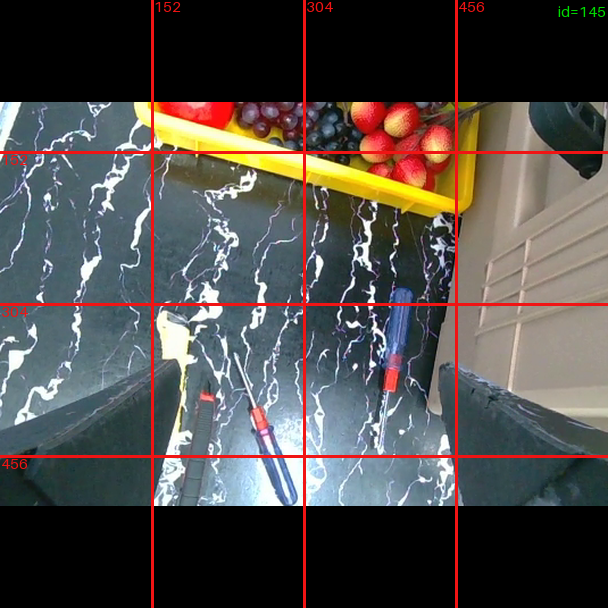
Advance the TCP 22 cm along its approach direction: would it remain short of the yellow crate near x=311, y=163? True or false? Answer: true
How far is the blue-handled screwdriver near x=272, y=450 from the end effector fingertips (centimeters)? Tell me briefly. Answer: Something like 32 cm.
